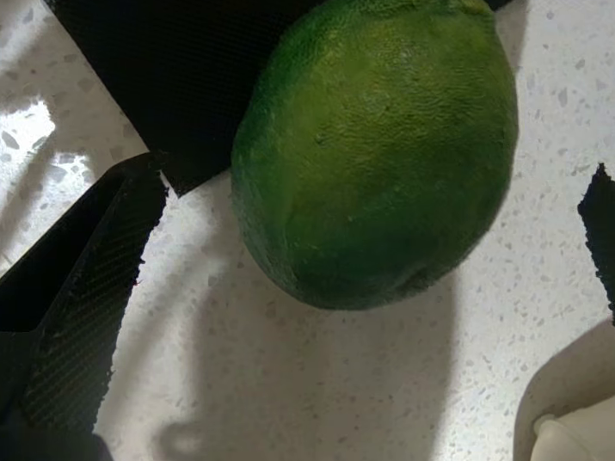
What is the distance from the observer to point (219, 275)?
159 mm

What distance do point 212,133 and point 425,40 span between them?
5.9cm

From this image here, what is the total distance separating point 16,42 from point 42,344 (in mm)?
72

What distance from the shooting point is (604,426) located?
225mm

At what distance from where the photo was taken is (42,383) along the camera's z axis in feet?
0.24

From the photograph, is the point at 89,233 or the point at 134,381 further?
the point at 134,381

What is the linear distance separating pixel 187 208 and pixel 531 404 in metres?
0.19

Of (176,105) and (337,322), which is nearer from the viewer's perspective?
(176,105)

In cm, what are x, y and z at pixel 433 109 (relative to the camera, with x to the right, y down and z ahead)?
(2.4, -2.3, 10.4)

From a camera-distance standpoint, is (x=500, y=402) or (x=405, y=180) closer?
(x=405, y=180)

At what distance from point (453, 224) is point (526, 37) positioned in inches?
2.81

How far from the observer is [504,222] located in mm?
187

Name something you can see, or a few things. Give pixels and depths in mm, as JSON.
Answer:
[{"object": "black mat", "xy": [249, 4], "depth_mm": 124}, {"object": "lime", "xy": [373, 141], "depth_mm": 106}, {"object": "speckled bench", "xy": [285, 401], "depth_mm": 196}]

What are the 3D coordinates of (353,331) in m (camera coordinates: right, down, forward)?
(0.016, 0.034, 0.189)

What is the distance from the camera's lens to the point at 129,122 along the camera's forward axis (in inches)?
5.12

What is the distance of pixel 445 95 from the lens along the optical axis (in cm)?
10.4

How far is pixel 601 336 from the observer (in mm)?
242

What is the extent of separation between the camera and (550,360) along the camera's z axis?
0.24 meters
